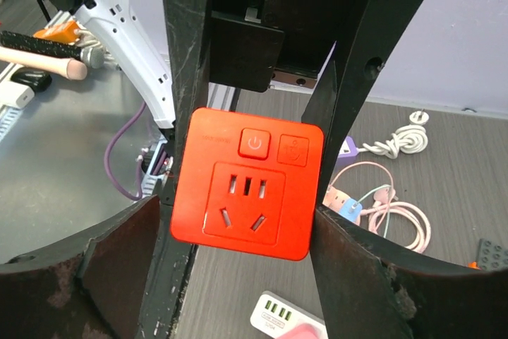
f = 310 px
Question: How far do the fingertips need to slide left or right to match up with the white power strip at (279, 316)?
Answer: right by 61 mm

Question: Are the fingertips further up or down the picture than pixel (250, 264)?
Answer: up

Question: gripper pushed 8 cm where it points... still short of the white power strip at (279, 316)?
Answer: no

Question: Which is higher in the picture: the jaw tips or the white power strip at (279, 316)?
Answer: the jaw tips

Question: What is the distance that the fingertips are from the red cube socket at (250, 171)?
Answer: ~27 mm

